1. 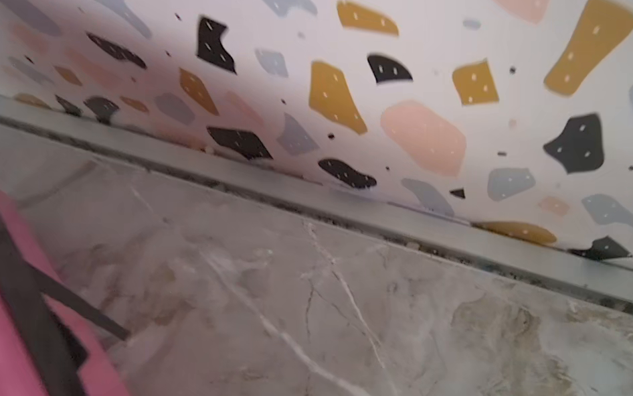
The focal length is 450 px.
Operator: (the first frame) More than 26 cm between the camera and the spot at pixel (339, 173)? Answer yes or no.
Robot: Yes
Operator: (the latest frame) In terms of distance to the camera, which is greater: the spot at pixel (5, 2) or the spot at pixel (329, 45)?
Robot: The spot at pixel (5, 2)
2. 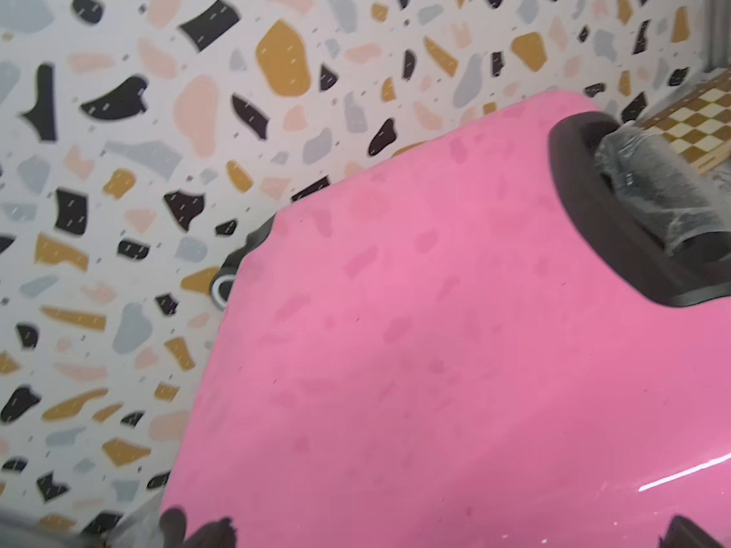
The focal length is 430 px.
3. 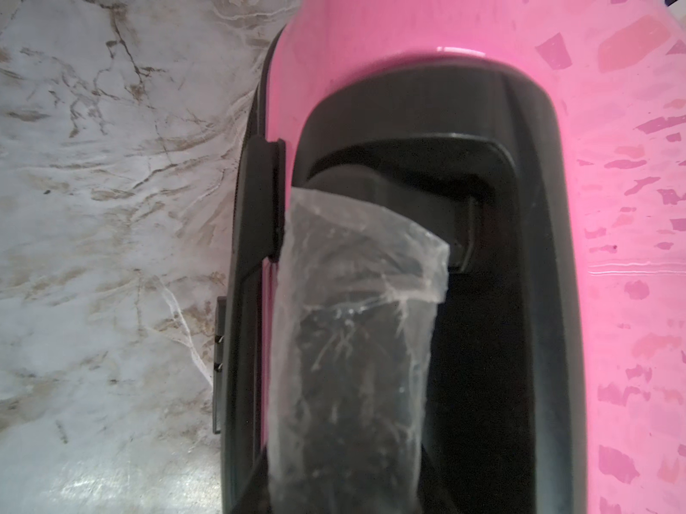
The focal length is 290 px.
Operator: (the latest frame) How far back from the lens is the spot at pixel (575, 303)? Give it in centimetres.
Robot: Around 8 cm
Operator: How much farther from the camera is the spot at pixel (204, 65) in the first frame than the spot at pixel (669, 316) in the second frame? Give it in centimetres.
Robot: 15 cm
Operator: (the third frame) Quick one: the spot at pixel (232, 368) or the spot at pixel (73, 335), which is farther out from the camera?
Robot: The spot at pixel (73, 335)
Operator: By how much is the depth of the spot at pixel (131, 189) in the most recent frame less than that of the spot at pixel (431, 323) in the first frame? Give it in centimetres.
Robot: 4 cm
